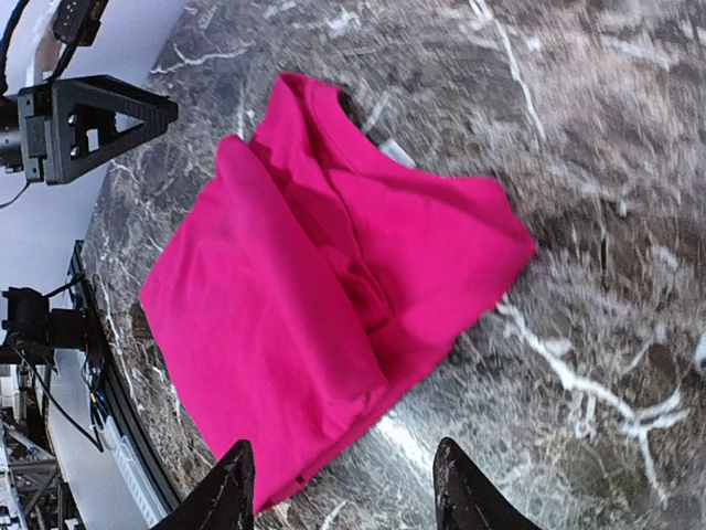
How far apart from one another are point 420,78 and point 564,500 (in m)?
0.254

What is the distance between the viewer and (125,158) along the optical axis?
49.4cm

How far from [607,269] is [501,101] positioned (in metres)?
0.107

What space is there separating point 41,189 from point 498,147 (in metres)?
0.695

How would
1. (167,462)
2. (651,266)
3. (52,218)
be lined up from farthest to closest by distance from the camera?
(52,218)
(167,462)
(651,266)

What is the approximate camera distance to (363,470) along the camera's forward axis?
20.7cm

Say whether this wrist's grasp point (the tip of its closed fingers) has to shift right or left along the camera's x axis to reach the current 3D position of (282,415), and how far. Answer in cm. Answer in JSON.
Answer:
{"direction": "left", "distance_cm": 3.5}

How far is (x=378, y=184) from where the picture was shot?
0.209 m

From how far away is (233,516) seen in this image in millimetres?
72

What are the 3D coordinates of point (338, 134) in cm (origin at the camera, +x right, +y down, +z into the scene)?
(-0.3, -8.5, 23.5)

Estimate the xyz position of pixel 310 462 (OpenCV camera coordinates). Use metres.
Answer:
(-0.019, 0.113, 0.198)

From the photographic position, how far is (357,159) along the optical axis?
225 millimetres

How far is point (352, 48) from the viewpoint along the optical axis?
25.3 cm

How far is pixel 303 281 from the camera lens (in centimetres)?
19.0

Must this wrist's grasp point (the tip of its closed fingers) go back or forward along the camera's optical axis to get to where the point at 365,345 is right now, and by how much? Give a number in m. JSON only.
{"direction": "forward", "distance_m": 0.083}

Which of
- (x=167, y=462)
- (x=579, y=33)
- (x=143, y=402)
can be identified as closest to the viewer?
(x=579, y=33)

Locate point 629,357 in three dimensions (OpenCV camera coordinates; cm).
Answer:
(13.1, 4.2, 13.5)

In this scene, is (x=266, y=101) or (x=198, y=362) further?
(x=266, y=101)

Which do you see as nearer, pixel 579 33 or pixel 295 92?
pixel 579 33

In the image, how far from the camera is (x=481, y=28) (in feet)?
0.637

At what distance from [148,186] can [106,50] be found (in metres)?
0.286

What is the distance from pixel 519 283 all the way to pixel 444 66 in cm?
13.9

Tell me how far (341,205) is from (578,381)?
0.540 feet

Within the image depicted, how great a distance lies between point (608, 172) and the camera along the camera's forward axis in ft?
0.490

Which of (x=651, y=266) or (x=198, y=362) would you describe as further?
(x=198, y=362)

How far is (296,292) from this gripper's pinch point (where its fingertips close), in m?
0.102

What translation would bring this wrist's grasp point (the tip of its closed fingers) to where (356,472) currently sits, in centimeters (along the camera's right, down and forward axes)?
(0.8, 7.5, 11.7)
